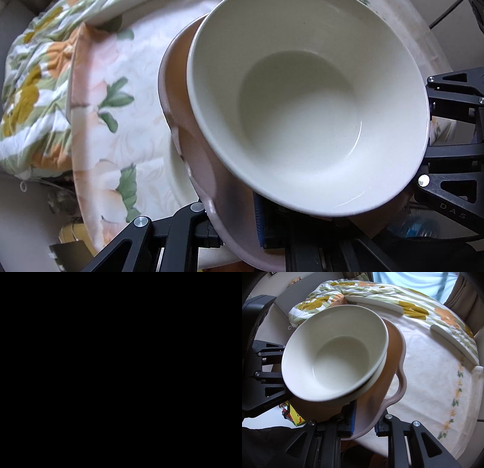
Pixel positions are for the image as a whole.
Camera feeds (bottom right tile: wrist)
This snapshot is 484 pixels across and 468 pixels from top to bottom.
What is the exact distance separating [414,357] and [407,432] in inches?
7.52

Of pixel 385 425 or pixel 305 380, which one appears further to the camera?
pixel 305 380

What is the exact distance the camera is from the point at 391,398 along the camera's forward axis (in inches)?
3.04

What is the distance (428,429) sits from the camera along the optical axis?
147mm

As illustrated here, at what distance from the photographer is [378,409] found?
3.16 inches

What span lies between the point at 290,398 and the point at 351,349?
10.3 centimetres

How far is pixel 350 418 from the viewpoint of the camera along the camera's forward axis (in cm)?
7.7

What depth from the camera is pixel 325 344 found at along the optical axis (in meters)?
0.13

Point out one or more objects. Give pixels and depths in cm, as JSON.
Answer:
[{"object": "stacked white bowls", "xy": [335, 362], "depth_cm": 11.9}, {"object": "floral tablecloth", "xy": [430, 368], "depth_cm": 19.0}]

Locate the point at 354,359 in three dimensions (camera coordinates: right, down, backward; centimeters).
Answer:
(-1.0, -2.0, -11.6)

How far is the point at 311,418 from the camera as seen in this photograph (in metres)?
0.09

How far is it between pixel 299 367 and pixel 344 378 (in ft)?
0.20

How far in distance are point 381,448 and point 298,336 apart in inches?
9.77

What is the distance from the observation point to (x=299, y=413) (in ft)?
0.28

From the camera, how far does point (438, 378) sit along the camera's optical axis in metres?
0.18

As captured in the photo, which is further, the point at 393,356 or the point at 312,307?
the point at 312,307

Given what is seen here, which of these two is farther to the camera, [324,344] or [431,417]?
[431,417]

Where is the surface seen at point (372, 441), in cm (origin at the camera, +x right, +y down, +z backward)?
(1.9, 13.8, -15.8)
